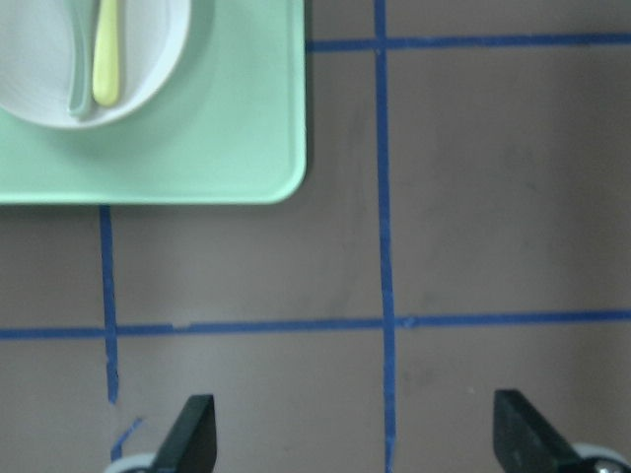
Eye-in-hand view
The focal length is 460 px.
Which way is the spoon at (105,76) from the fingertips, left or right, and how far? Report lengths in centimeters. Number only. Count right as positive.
-18.9

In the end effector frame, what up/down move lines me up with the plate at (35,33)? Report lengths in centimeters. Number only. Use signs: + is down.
-20.6

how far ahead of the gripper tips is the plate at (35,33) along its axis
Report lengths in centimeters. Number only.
24.4

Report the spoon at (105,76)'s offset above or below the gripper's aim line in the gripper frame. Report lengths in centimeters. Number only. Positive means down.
-16.8

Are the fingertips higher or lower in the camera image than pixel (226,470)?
higher

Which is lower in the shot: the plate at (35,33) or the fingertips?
the fingertips

